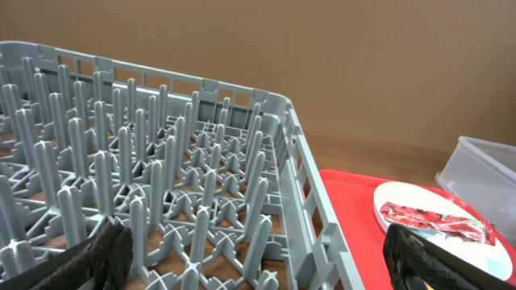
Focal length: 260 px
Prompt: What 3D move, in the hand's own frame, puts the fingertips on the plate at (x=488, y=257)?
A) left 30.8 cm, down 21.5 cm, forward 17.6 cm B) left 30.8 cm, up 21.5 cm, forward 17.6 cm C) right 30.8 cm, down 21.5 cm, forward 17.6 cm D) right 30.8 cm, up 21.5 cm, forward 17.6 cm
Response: C) right 30.8 cm, down 21.5 cm, forward 17.6 cm

